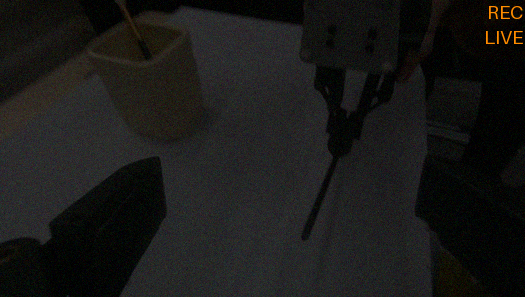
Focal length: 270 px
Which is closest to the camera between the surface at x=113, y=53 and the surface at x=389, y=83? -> the surface at x=389, y=83
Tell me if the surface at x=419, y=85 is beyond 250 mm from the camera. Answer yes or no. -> yes
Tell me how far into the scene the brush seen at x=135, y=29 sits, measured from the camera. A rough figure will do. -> 298 mm
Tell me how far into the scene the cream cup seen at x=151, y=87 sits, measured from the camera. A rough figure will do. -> 268 mm
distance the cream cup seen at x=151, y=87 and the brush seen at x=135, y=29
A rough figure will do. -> 84 mm
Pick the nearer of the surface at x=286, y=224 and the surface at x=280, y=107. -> the surface at x=286, y=224
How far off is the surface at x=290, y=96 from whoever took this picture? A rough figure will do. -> 392 mm
